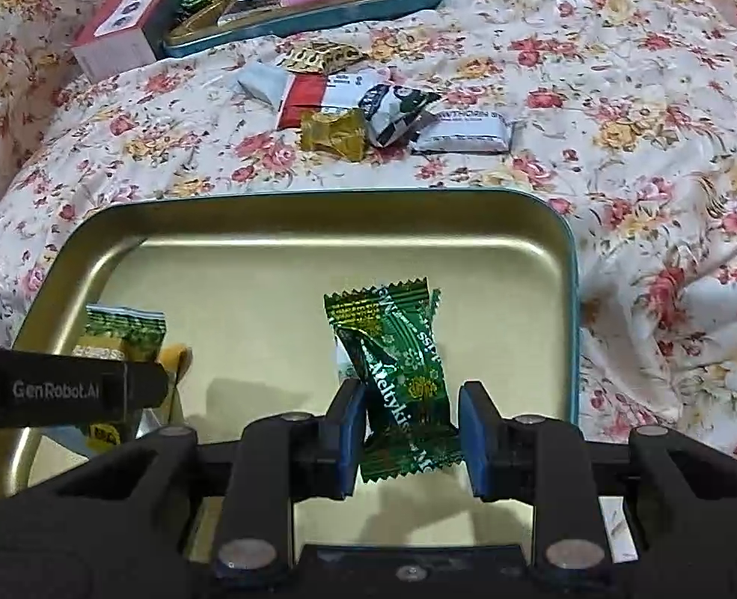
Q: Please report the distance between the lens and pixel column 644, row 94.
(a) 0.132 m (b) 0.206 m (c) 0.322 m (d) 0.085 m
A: (c)
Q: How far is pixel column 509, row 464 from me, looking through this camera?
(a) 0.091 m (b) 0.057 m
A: (a)
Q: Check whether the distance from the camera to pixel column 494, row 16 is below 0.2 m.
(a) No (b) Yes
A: (a)
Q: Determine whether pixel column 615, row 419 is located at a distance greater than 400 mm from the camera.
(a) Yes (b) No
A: (b)
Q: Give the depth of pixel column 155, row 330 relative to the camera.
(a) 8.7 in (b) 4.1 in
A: (a)
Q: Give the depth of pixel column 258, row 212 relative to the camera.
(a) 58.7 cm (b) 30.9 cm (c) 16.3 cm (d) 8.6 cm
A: (b)
